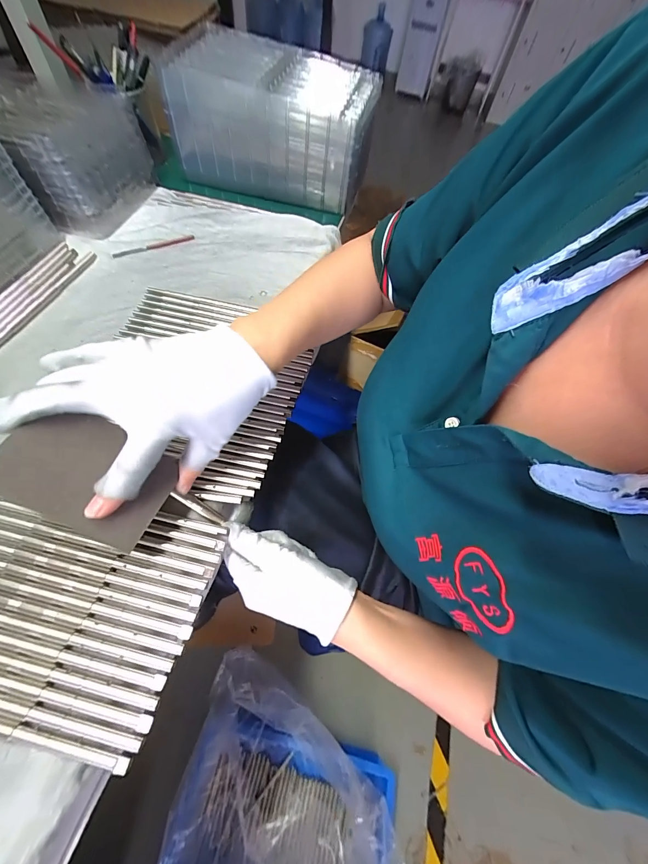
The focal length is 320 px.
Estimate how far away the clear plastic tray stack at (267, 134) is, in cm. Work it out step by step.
Opposite edges: (154, 67), (373, 123)
Actual size ~ 36.8 cm
Size in the image = sqrt((373 - 154)**2 + (123 - 67)**2) = 226 px
Distance from the camera = focal length * actual size / size in the image = 320 * 36.8 / 226 = 52.1 cm
